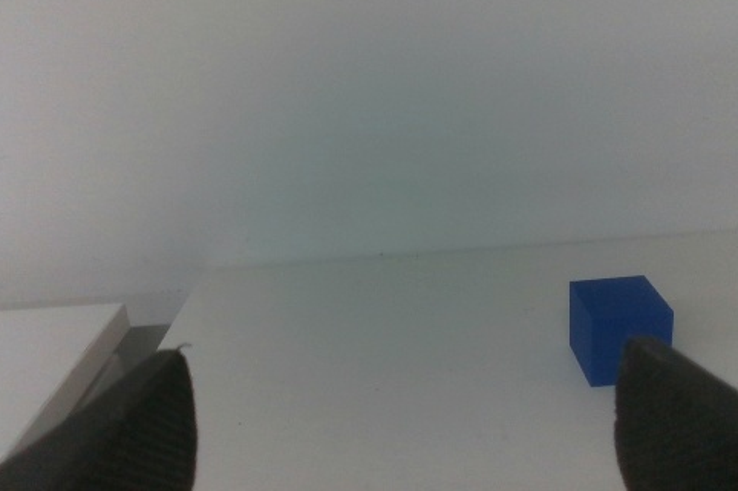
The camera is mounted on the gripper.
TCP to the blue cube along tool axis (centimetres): 28
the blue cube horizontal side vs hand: right
